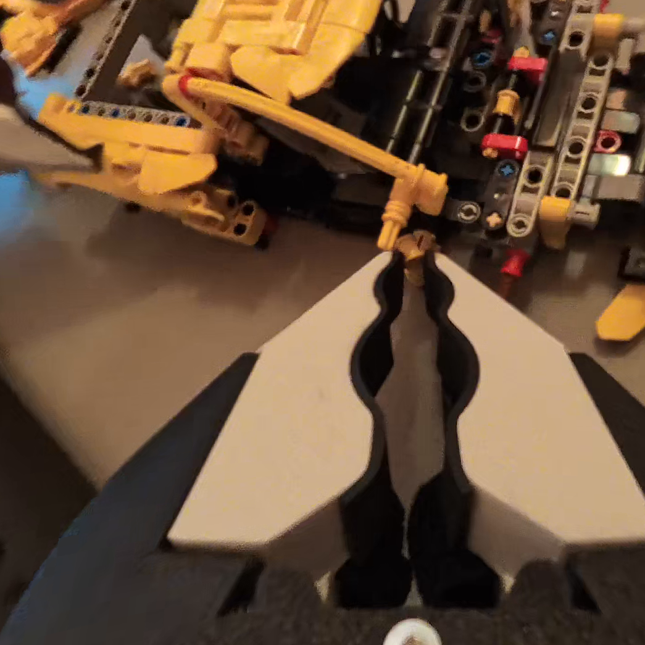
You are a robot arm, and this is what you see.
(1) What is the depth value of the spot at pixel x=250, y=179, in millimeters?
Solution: Around 188 millimeters
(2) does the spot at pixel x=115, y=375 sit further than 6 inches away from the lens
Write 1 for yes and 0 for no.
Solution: 1
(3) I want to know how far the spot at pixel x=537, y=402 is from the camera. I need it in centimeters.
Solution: Around 7.9 centimeters
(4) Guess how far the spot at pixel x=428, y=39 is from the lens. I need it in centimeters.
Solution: Around 14.1 centimeters
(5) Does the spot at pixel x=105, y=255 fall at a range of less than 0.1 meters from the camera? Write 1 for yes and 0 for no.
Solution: 0
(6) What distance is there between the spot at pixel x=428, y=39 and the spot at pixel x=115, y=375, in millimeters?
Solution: Around 175 millimeters
